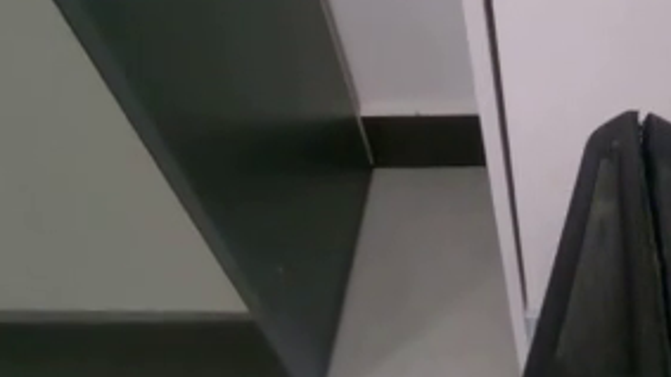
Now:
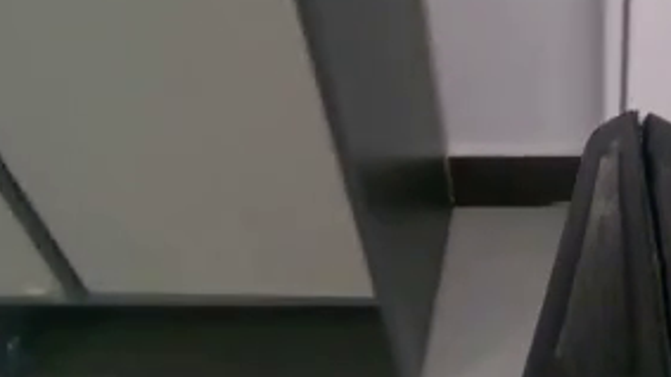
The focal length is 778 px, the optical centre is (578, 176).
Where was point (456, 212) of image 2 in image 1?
[376, 174]
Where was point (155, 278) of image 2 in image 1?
out of view
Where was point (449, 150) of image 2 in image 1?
[360, 109]
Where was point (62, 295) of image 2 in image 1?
out of view
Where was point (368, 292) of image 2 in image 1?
[243, 306]
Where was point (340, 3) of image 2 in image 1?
out of view
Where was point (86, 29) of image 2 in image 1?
out of view
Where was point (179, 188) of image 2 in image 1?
out of view
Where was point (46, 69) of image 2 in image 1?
out of view
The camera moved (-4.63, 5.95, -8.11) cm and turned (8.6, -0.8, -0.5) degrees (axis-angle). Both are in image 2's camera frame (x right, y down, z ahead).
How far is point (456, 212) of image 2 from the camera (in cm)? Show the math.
Same point in image 1: (376, 174)
Lens distortion: small
Corrected for the turn = (376, 174) rotated by (-8.6, 0.8, 0.5) degrees = (385, 290)
Shift in y = 290 - 212 = 78 px
Pixels from centre = 290 - 176 = 114 px
Depth = (focal length × move down - pixels from centre × move ahead) / shift = (778 × 5.95 - 114 × (-8.11)) / 78 = (4629.1 - (-924.54)) / 78 = 5553.64 / 78 = 71.2 cm
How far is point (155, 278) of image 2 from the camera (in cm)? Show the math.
Same point in image 1: out of view, so can't triangulate
Estimated depth ≈ 49.2 cm
